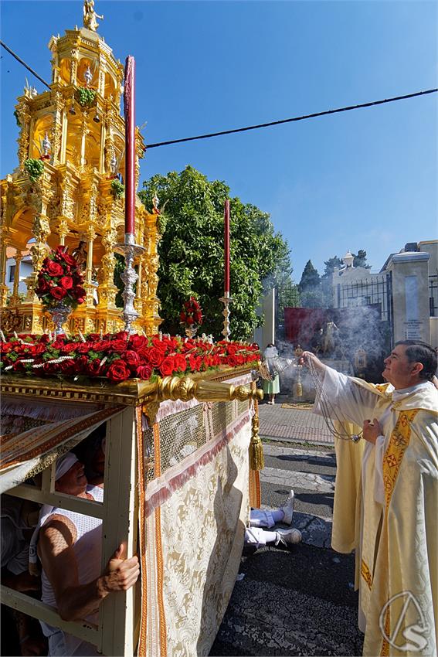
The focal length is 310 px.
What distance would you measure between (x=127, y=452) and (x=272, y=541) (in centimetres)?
272

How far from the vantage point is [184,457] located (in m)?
1.82

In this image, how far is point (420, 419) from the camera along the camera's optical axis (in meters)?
1.86

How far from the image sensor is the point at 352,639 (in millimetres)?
2178

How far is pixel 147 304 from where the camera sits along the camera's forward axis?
679 cm

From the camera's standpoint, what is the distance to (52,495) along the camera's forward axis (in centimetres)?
149

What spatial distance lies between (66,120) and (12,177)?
1490mm

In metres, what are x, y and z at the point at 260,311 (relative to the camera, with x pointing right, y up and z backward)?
(2.21, 0.92, -16.38)

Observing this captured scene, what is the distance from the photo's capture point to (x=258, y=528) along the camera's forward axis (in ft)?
11.2

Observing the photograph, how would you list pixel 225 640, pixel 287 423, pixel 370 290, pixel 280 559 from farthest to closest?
1. pixel 370 290
2. pixel 287 423
3. pixel 280 559
4. pixel 225 640

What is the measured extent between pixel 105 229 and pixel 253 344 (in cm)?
366

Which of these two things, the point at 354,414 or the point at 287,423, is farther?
the point at 287,423

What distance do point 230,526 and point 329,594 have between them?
102 centimetres

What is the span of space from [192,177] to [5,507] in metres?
13.1

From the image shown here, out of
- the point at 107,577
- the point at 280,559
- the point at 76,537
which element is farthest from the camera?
the point at 280,559

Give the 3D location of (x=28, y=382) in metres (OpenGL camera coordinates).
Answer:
(-0.95, -0.27, -1.53)

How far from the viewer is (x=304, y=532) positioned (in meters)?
3.51

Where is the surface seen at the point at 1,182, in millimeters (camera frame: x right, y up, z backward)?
(-3873, 2598, -5504)

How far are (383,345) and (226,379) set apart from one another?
12.8m

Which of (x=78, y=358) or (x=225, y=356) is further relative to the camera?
(x=225, y=356)

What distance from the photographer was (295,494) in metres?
4.50

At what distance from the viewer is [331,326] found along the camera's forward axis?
579 inches

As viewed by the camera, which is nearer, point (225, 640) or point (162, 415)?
point (162, 415)
